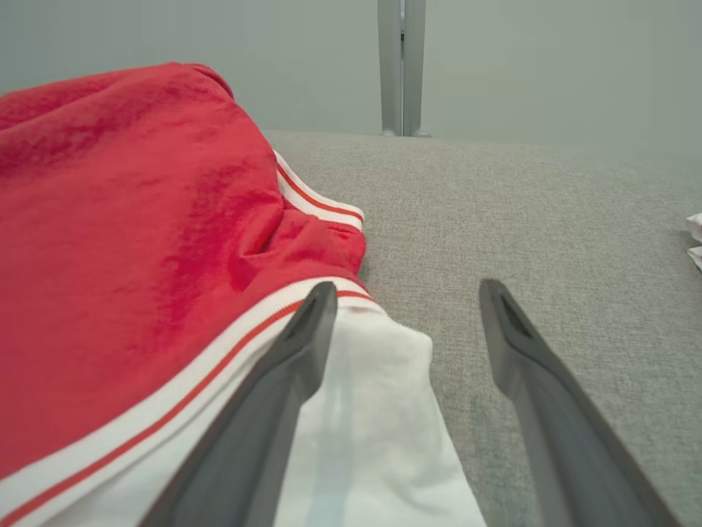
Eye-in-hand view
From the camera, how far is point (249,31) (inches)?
about 22.0 in
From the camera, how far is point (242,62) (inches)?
about 23.5 in
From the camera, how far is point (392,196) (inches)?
about 9.5 in
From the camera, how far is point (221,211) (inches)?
about 7.5 in
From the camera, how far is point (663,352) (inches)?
about 5.5 in
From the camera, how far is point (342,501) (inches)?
about 4.6 in
